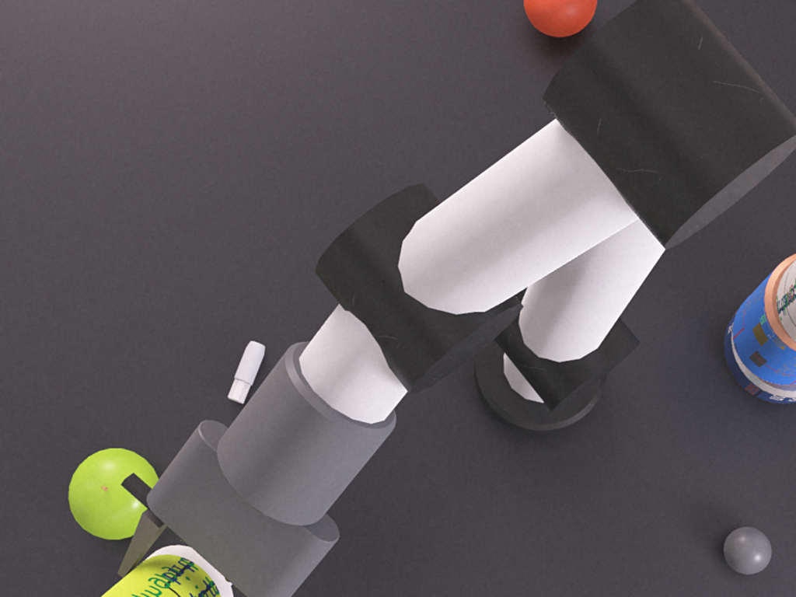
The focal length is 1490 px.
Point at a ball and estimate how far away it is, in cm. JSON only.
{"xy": [747, 550], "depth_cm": 105.9}
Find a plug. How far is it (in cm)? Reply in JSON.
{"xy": [246, 371], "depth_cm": 111.1}
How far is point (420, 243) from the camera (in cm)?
71.6
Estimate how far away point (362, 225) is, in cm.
73.4
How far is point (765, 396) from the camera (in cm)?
110.2
